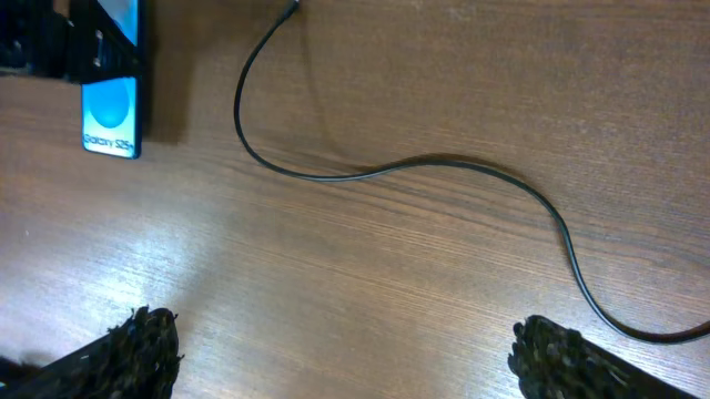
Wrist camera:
The distance between the camera and the spot at <612, 300> comes out to 27.4 centimetres.
The vector from the spot at <444, 327> to the spot at <594, 299> has a length of 11.8 centimetres.
The straight-line distance between the spot at <169, 297> and the spot at <612, 300> is 42.4 centimetres.
The spot at <444, 327> appears at a camera distance of 31.3 centimetres.
Between the spot at <543, 155> and the spot at <368, 122>, the distance is 14.3 centimetres.
The estimated depth of the spot at <282, 370> from the camera is 36.5 centimetres.
